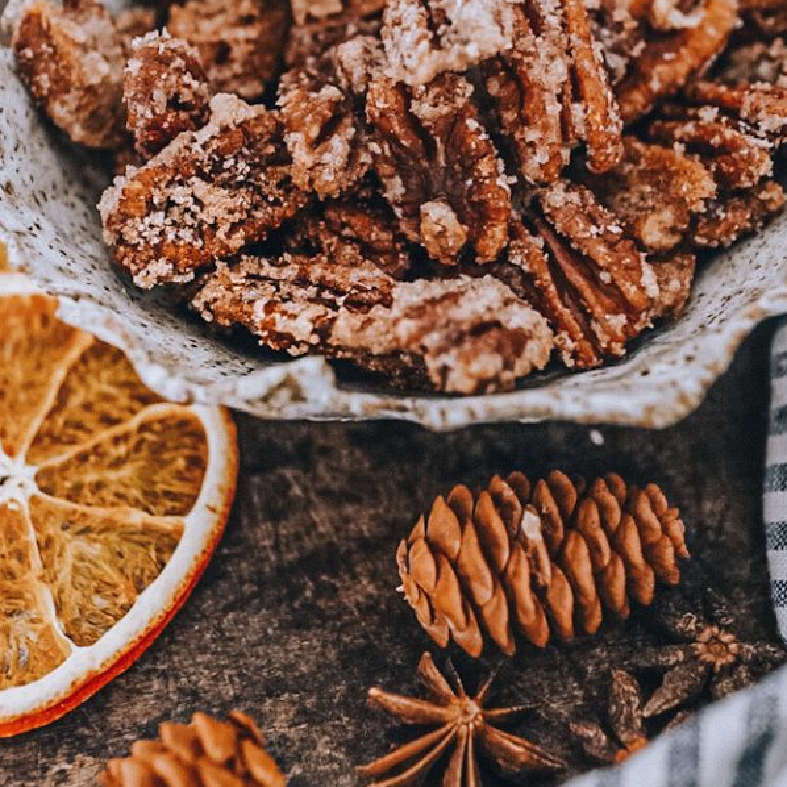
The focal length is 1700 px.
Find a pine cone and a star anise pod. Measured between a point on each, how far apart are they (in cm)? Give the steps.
Pine cone: pixel (536, 559), depth ≈ 25.1 cm
Star anise pod: pixel (453, 742), depth ≈ 24.3 cm
Difference across the image ≈ 2.8 cm
Depth difference = 25.1 - 24.3 = 0.8 cm
Straight-line distance = √(difference across the image² + depth difference²) = √(2.8² + 0.8²) = 2.9 cm
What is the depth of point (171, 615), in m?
0.256
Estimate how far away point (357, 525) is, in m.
0.268
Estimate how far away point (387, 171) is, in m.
0.245
